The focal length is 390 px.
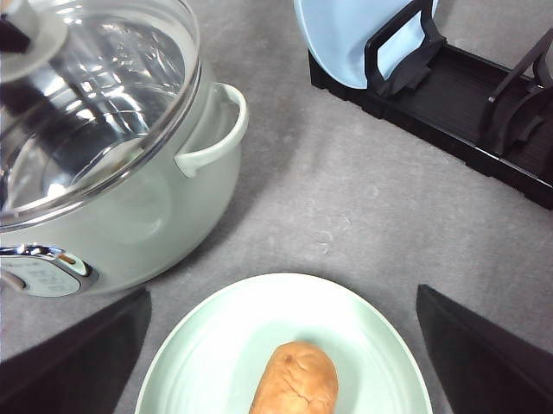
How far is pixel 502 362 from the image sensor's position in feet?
0.27

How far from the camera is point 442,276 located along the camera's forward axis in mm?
321

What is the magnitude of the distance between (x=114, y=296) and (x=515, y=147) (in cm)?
38.6

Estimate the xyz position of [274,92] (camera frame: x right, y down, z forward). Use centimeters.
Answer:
(-1.1, -13.3, 45.8)

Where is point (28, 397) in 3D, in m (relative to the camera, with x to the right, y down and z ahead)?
(-0.045, 0.034, 0.069)

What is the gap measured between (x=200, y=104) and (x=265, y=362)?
0.655ft

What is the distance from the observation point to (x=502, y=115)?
36.7 cm

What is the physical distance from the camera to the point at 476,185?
1.175 ft

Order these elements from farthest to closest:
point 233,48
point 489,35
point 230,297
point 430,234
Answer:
point 233,48 → point 489,35 → point 430,234 → point 230,297

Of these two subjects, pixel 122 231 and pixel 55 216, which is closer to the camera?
pixel 55 216

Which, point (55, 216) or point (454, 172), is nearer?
point (55, 216)

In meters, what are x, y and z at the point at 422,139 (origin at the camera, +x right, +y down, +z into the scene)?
(0.139, -0.067, 0.392)

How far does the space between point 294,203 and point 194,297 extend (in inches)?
4.93

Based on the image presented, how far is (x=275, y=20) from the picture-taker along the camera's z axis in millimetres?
529

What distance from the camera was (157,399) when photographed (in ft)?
0.94

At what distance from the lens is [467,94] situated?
405mm

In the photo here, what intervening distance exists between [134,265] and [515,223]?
12.38 inches

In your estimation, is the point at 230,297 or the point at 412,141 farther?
the point at 412,141

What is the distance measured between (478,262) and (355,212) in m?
0.11

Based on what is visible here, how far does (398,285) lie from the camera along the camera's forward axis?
32.2cm

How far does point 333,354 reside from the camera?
298 millimetres

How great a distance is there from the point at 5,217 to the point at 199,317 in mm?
148

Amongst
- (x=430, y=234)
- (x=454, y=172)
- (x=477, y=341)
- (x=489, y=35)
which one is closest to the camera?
(x=477, y=341)
